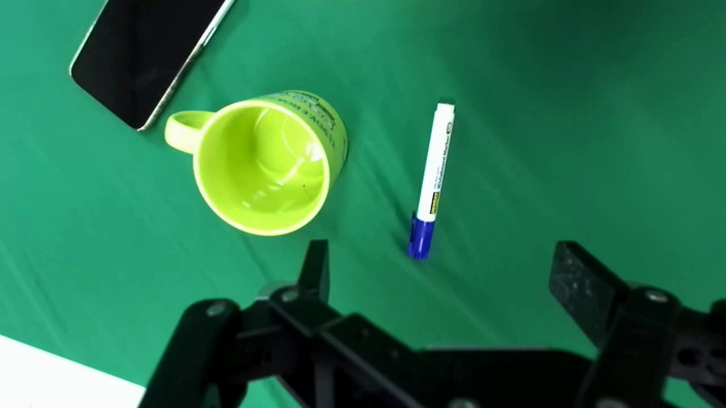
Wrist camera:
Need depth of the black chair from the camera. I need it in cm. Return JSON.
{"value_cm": null}
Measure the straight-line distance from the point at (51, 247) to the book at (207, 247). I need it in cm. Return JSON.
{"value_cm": null}
